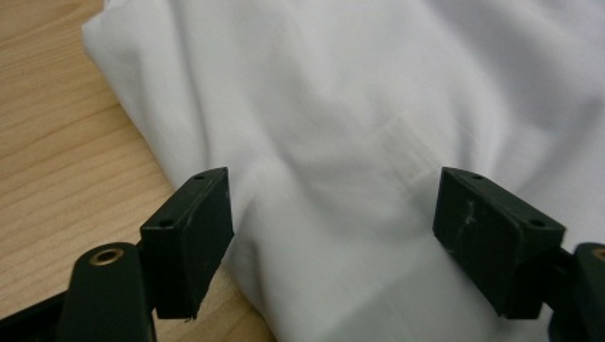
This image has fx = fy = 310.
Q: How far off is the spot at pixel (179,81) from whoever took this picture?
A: The spot at pixel (179,81) has a depth from the camera of 0.15 meters.
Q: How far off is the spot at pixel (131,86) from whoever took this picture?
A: The spot at pixel (131,86) has a depth from the camera of 0.15 meters.
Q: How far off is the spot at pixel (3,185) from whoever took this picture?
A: The spot at pixel (3,185) has a depth from the camera of 0.13 meters.
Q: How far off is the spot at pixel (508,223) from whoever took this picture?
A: The spot at pixel (508,223) has a depth from the camera of 0.07 meters.
